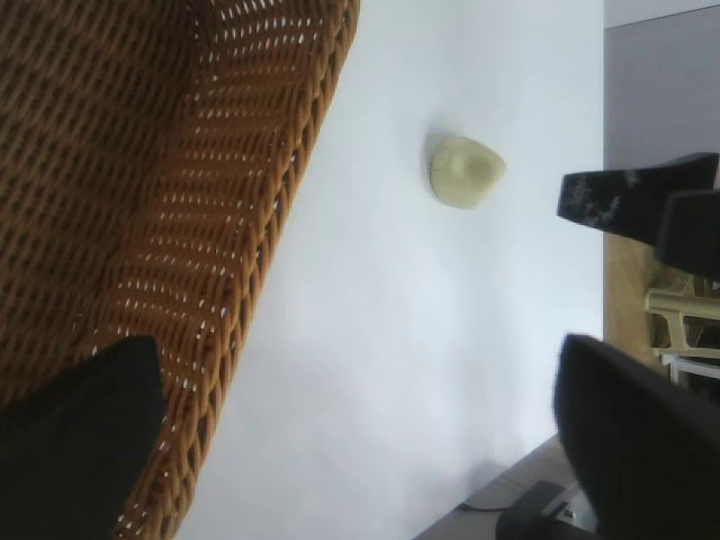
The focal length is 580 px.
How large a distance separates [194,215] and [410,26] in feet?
0.802

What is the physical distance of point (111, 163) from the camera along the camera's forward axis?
0.901ft

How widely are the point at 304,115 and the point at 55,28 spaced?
112 mm

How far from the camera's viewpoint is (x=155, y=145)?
287 mm

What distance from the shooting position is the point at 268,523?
37.4cm

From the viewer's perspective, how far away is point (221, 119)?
0.278 meters

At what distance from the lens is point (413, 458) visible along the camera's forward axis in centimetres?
47.2

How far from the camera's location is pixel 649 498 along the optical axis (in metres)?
0.091

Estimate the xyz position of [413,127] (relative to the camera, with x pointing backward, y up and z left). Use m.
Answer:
(-0.438, 0.096, -0.035)

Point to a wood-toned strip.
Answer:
(624,293)

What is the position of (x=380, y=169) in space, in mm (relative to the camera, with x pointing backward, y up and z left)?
(-417, 62, -10)

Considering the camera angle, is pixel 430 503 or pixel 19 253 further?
pixel 430 503

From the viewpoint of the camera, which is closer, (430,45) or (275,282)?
(275,282)

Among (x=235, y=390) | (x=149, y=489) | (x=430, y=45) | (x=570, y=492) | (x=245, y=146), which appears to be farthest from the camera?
(x=570, y=492)

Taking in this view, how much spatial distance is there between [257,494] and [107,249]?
186 mm

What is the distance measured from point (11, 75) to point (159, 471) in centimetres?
17.2

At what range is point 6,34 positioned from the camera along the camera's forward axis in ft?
0.778

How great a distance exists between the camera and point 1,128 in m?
0.243
